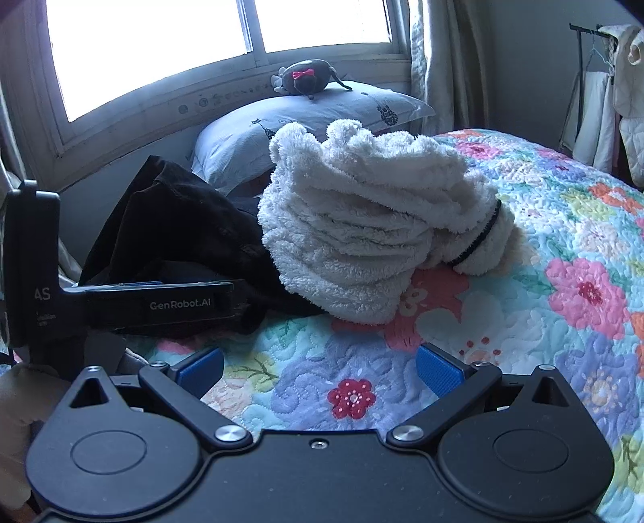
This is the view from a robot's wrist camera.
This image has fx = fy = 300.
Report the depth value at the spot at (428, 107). About 75.8cm
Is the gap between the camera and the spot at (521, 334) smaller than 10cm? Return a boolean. False
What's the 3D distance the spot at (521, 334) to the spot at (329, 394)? About 22.7cm
